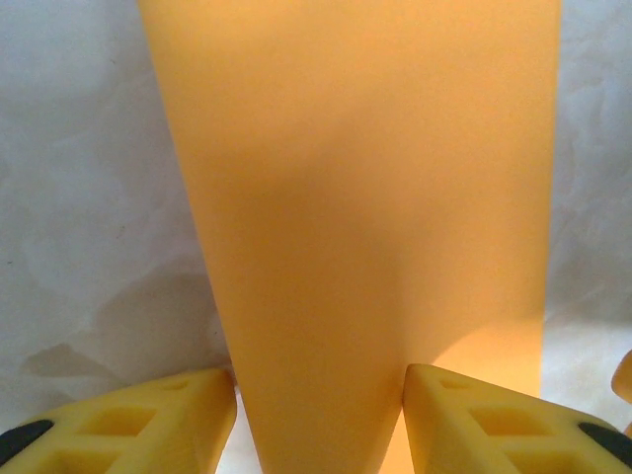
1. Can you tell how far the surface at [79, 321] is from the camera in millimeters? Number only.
77
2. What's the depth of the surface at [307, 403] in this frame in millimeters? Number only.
95
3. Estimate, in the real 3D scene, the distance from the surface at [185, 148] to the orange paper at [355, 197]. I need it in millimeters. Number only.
36
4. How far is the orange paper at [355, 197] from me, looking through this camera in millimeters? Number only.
85
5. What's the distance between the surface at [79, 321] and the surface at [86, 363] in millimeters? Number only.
10
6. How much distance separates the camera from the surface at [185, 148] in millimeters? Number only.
73
